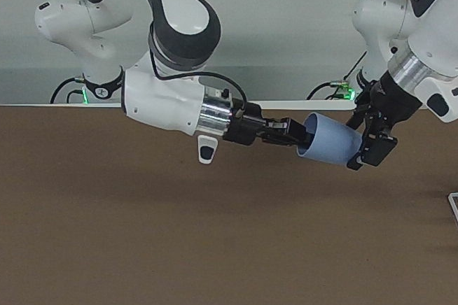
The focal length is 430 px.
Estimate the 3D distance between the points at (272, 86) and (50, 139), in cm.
112.1
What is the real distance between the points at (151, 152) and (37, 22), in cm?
42.6
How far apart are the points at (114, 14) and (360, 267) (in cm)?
87.9
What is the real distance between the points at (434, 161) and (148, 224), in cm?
75.7
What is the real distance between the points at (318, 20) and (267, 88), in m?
0.402
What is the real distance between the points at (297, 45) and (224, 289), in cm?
125.4
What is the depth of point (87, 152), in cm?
114.1
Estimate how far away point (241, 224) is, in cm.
101.8
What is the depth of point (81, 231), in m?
1.000
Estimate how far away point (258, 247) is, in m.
0.988
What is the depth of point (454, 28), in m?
0.533
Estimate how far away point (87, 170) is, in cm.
110.4
